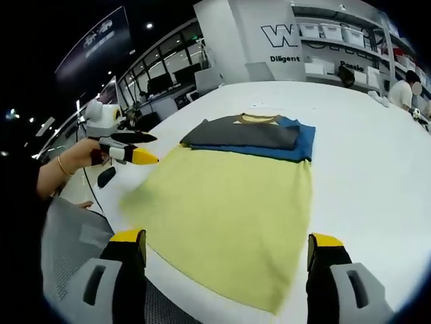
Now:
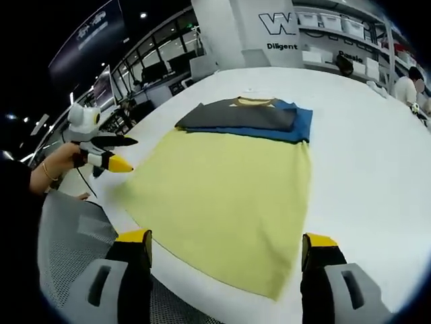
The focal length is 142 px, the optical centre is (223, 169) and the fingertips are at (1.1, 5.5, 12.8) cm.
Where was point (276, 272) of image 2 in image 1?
[275, 288]
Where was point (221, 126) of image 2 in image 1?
[225, 144]
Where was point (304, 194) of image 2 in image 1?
[305, 212]
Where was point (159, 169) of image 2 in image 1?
[164, 184]
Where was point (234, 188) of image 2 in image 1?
[236, 207]
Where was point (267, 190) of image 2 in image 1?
[268, 209]
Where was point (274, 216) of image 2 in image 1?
[275, 234]
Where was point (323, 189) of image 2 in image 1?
[324, 207]
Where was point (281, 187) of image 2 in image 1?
[283, 206]
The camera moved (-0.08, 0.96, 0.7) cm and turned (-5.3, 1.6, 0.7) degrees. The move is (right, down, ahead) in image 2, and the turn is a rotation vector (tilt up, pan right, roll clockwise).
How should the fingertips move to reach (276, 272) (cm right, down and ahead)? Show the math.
Match in image 1: (275, 288)
Lens distortion: too large to triangulate
Depth by eye ≈ 11.6 cm
Right of the camera ≈ 5.7 cm
Down from the camera ≈ 11.1 cm
From the fingertips = (right, down, depth) − fingertips = (5.7, 11.1, 11.6) − (1.1, 5.5, 12.8) = (4.6, 5.6, -1.2) cm
Between the fingers? no
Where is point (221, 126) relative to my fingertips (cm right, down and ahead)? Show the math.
Match in image 1: (225, 144)
Lens distortion: small
Corrected for the turn = (225, 144) rotated by (5.3, -1.6, -0.7) degrees = (221, 130)
Parallax in y = 130 − 126 = 4 px, too small to triangulate
Depth by eye ≈ 31.7 cm
Right of the camera ≈ -0.6 cm
Down from the camera ≈ -9.8 cm
From the fingertips = (right, down, depth) − fingertips = (-0.6, -9.8, 31.7) − (1.1, 5.5, 12.8) = (-1.7, -15.3, 18.9) cm
Between the fingers? no
